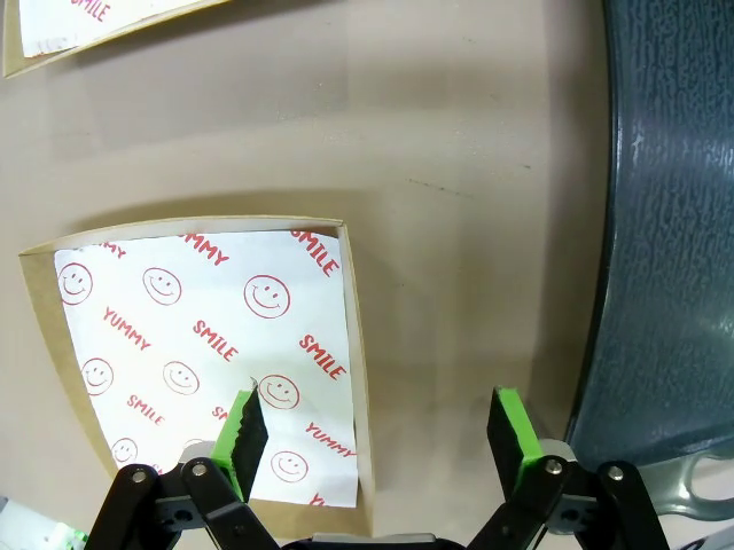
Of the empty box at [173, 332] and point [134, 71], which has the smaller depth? Point [134, 71]
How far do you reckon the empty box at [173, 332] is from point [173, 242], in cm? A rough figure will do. About 4 centimeters
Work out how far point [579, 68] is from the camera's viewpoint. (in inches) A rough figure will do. About 4 inches
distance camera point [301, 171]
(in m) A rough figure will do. About 0.13 meters
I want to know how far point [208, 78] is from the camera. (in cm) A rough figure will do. About 12 centimeters
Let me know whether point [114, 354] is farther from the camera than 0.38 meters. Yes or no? No
